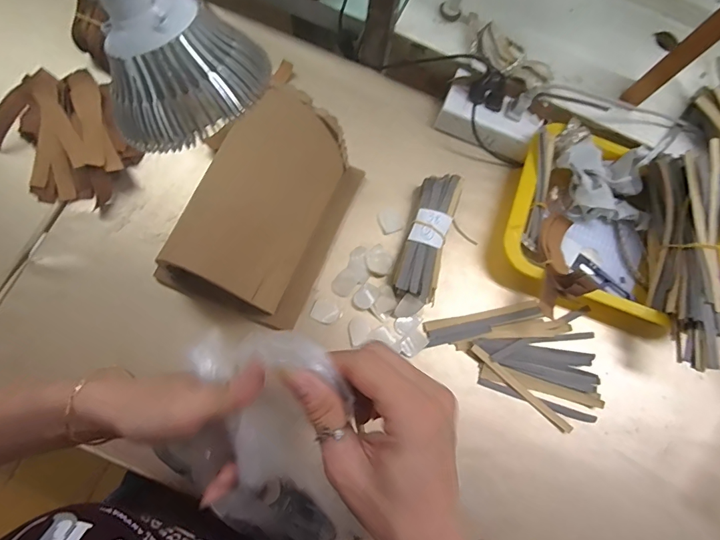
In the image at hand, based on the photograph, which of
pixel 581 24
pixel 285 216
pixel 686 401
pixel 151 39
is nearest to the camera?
pixel 151 39

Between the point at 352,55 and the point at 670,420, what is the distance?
1.871ft

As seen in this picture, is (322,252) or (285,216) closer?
(285,216)

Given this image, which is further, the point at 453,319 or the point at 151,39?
the point at 453,319

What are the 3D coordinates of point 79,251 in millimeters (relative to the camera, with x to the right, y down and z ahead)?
(-305, -20, 448)

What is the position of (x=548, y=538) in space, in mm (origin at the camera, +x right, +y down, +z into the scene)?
(187, 266, 408)

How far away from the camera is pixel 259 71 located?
0.223 m

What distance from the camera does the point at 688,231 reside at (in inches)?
17.25

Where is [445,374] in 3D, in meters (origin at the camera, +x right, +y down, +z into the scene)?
(0.093, 0.113, 0.444)

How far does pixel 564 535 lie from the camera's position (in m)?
0.408

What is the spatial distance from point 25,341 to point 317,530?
1.174 ft

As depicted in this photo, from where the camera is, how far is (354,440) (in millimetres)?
210

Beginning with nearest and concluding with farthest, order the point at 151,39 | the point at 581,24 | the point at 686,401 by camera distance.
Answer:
the point at 151,39
the point at 686,401
the point at 581,24

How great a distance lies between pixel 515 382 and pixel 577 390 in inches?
2.61

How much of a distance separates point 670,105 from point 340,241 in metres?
0.456

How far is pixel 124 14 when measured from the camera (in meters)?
0.185

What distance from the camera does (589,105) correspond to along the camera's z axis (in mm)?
487

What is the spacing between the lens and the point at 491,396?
1.456 ft

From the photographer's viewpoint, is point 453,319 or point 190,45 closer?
point 190,45

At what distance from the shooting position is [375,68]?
0.541 metres

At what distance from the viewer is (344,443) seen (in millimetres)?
207

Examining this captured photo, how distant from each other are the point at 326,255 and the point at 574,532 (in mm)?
378

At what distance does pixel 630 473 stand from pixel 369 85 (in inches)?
21.03
